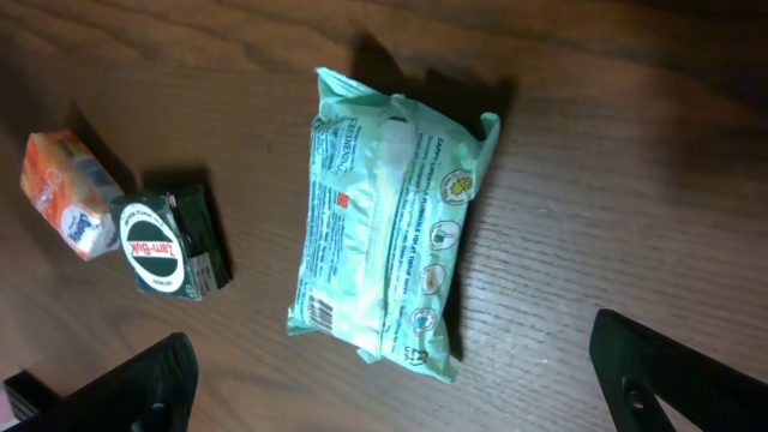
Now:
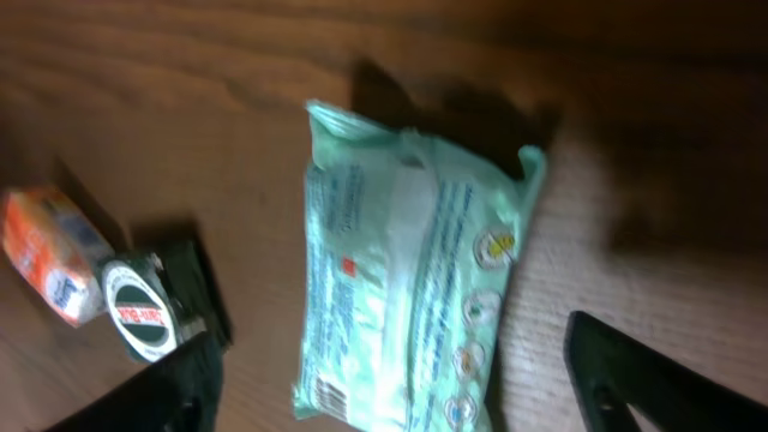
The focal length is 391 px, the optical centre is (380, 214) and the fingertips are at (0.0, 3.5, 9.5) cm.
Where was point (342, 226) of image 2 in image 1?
[339, 166]
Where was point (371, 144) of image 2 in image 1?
[366, 102]
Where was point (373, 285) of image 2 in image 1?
[361, 215]
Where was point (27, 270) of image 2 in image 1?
[43, 205]
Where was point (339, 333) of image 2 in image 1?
[330, 255]
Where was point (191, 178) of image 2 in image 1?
[204, 129]
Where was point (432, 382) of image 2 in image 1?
[403, 295]
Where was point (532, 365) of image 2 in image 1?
[483, 293]
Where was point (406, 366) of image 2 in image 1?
[383, 282]
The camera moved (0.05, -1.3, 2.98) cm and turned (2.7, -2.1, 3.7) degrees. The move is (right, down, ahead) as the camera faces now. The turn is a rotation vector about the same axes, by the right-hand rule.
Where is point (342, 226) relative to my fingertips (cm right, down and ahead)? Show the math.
In image 1: (339, 166)
Lens distortion: small
Corrected for the turn = (339, 166) rotated by (-2.7, 2.1, -3.7) degrees = (351, 187)
Disparity in y = 187 - 226 = -39 px
Pixels from centre = 187 - 214 = -27 px
Depth = (focal length · move down - pixels from centre · move ahead) / disparity = (391 · (-1.3) - (-27) · 2.98) / (-39) = (-508.3 - (-80.46)) / (-39) = -427.84 / (-39) = 11.0 cm
Right of the camera = (x - centre x) · depth / focal length = (342 - 380) · 11.0 / 391 = -1.1 cm
Down from the camera = (y - centre y) · depth / focal length = (226 - 214) · 11.0 / 391 = 0.3 cm
Offset = (right, down, depth) - fingertips = (-1.1, 0.3, 11.0) - (0.0, 3.5, 9.5) = (-1.1, -3.2, 1.5) cm
Between the fingers? no
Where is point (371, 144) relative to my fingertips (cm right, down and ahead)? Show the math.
In image 1: (366, 102)
Lens distortion: small
Corrected for the turn = (366, 102) rotated by (-2.7, 2.1, -3.7) degrees = (374, 122)
Disparity in y = 122 - 144 = -22 px
Pixels from centre = 122 - 214 = -92 px
Depth = (focal length · move down - pixels from centre · move ahead) / disparity = (391 · (-1.3) - (-92) · 2.98) / (-22) = (-508.3 - (-274.16)) / (-22) = -234.14 / (-22) = 10.6 cm
Right of the camera = (x - centre x) · depth / focal length = (371 - 380) · 10.6 / 391 = -0.2 cm
Down from the camera = (y - centre y) · depth / focal length = (144 - 214) · 10.6 / 391 = -1.9 cm
Offset = (right, down, depth) - fingertips = (-0.2, -1.9, 10.6) - (0.0, 3.5, 9.5) = (-0.2, -5.4, 1.1) cm
Between the fingers? no
